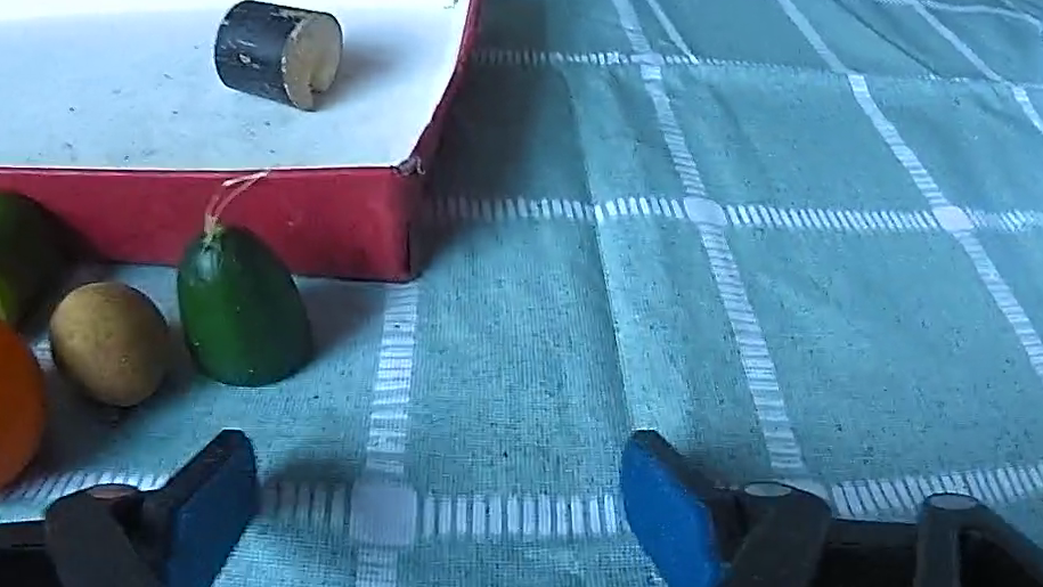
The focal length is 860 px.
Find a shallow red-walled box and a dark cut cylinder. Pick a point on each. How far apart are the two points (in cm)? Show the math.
Shallow red-walled box: at (47, 72), depth ≈ 32.3 cm
Dark cut cylinder: at (275, 51), depth ≈ 27.4 cm
Gap across the image ≈ 10.8 cm
Depth gap = 32.3 - 27.4 = 4.9 cm
Straight-line distance = √(gap across the image² + depth gap²) = √(10.8² + 4.9²) = 11.9 cm
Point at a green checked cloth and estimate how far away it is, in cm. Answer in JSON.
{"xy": [775, 190], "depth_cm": 25.7}
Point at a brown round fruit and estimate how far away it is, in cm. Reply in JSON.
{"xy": [109, 335], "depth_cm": 17.7}
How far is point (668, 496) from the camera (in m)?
0.110
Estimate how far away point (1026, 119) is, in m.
0.303
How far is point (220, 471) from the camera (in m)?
0.116
